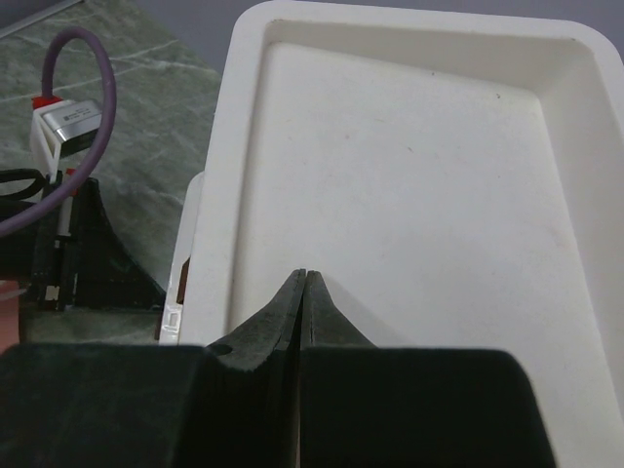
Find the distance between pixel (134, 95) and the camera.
About 0.445 m from the camera.
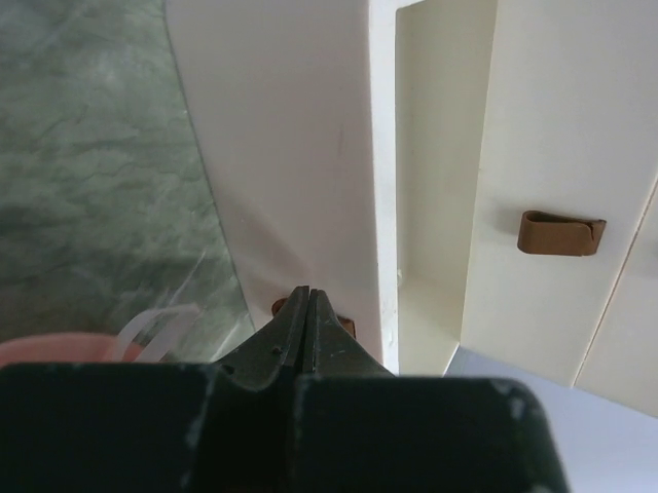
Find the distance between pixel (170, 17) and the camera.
About 0.130 m from the camera.
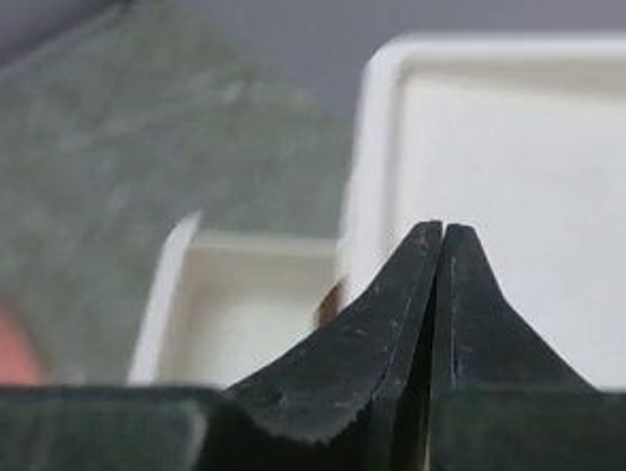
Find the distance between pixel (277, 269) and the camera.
About 0.587 m from the camera.
